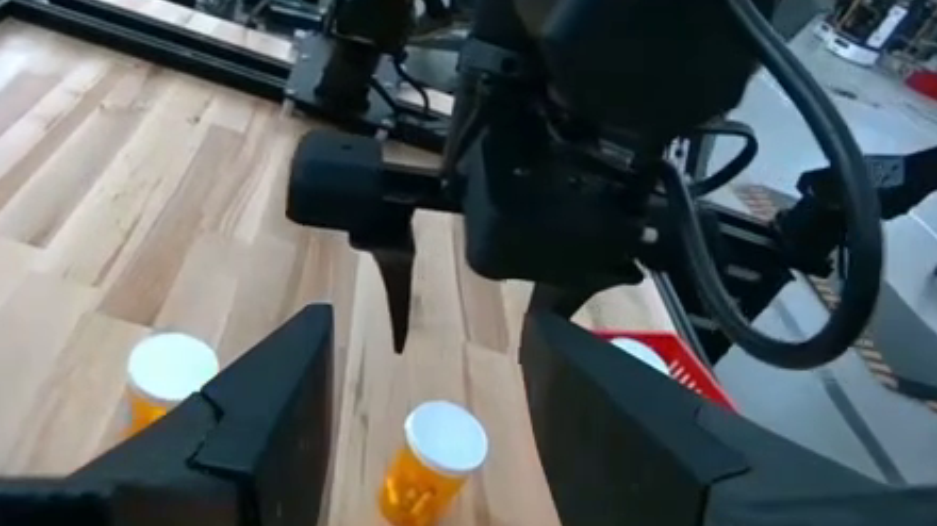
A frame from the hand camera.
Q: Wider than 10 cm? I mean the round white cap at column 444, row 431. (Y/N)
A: N.
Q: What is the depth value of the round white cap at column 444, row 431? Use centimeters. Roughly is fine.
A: 37 cm.
